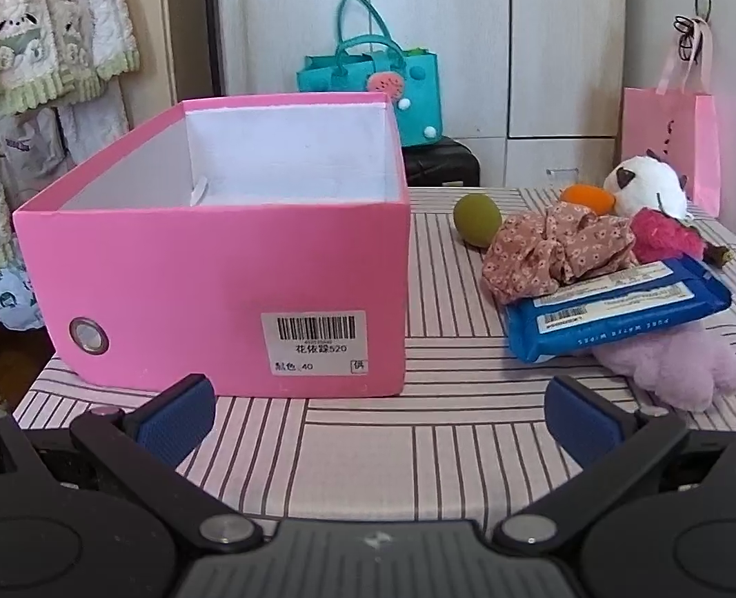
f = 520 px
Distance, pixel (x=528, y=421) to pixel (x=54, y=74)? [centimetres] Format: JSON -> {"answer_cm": 101.6}
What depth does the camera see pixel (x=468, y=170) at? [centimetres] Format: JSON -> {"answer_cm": 103.7}
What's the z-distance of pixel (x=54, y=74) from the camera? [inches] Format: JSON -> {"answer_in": 31.5}
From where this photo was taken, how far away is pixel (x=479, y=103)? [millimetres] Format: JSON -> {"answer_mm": 1163}
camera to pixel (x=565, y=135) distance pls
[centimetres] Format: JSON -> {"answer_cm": 122.7}
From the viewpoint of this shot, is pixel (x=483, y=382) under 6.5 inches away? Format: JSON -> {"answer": false}
